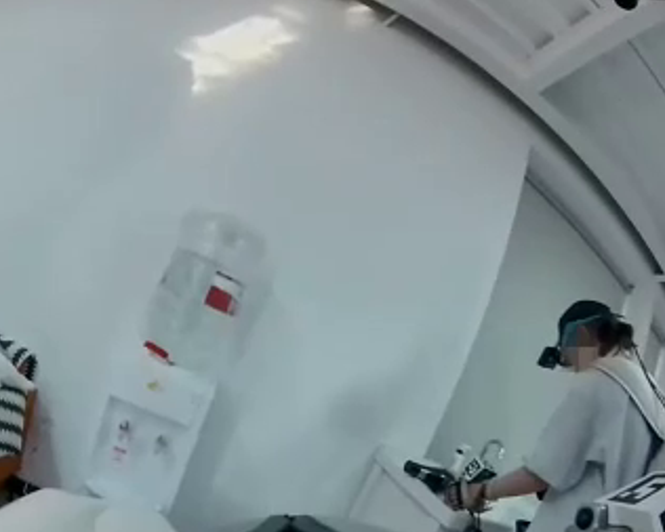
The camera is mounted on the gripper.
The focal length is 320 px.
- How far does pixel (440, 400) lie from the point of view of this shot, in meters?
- 1.286 m
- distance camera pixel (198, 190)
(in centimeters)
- 113.0 cm
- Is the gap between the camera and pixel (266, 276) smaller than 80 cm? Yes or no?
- No
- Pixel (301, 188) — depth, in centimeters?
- 124.7 cm
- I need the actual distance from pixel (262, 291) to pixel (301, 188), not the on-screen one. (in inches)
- 16.7 in
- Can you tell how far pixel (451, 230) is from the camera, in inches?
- 56.2 in
